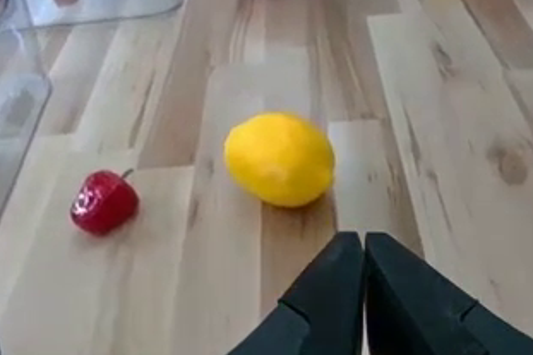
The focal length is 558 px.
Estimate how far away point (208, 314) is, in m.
0.274
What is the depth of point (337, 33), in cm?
46.1
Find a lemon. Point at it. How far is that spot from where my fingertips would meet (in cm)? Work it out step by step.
Where the fingertips would meet: at (367, 261), depth ≈ 11.0 cm
Lemon: at (279, 160), depth ≈ 30.1 cm
Ahead = object depth - fingertip depth = 30.1 - 11.0 = 19.1 cm
Right of the fingertips ≈ -2.9 cm
Down from the fingertips ≈ -2.1 cm
Distance = √(ahead² + right² + down²) = √(19.1² + (-2.9)² + (-2.1)²) = 19.4 cm
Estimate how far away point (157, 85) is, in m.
0.423
